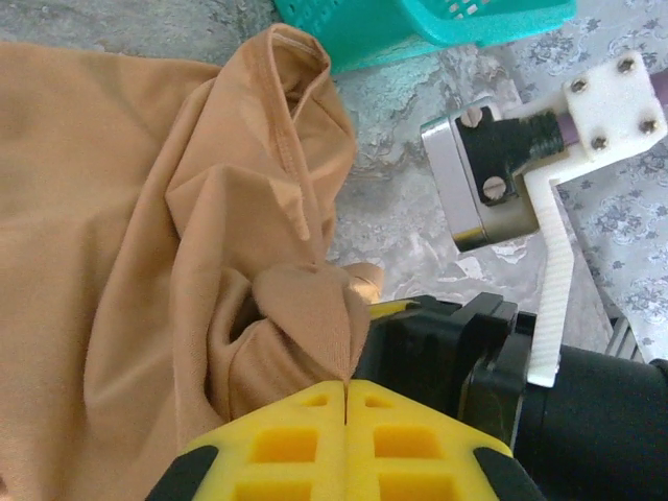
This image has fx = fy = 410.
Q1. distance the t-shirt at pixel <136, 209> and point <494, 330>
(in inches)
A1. ~5.9 in

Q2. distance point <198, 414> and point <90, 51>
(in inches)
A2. ~6.8 in

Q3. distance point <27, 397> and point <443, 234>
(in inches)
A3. ~11.1 in

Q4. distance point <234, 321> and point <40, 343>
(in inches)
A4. ~2.8 in

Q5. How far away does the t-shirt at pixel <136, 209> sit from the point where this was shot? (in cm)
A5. ~17.6 cm

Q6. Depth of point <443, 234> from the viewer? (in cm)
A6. ~33.5 cm

